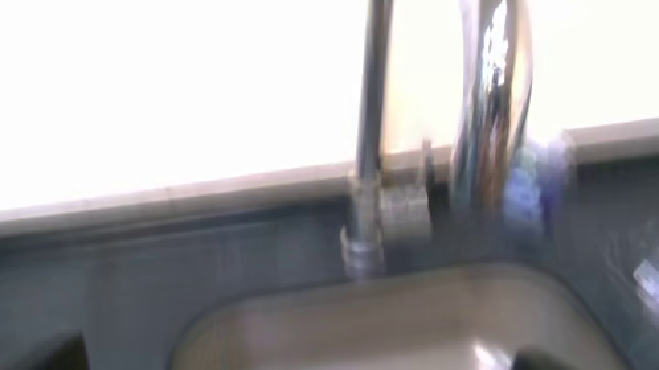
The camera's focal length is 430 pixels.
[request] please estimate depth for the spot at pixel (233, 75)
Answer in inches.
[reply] From the viewpoint of this photo, the spot at pixel (233, 75) is 18.1 inches away.
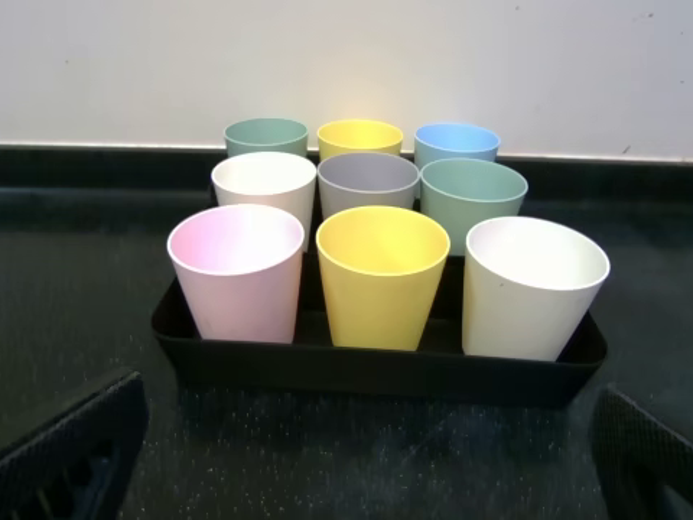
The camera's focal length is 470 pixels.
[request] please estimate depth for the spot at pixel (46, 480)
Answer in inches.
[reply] From the viewpoint of this photo, the spot at pixel (46, 480) is 2.7 inches away.
